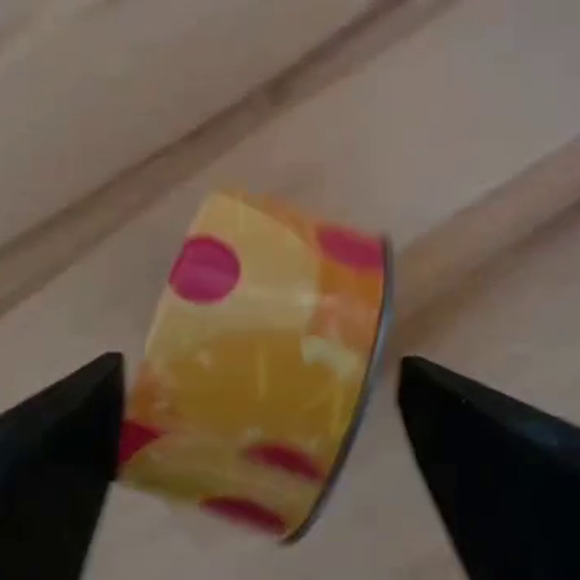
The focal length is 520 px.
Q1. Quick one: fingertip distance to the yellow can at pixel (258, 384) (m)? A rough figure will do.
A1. 0.03

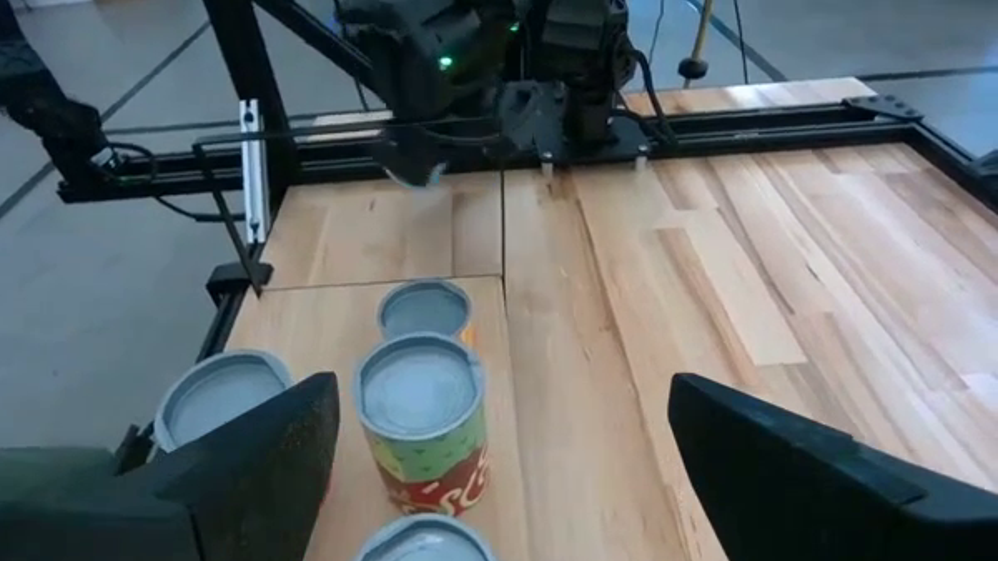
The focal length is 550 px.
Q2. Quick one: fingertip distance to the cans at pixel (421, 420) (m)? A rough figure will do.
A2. 0.15

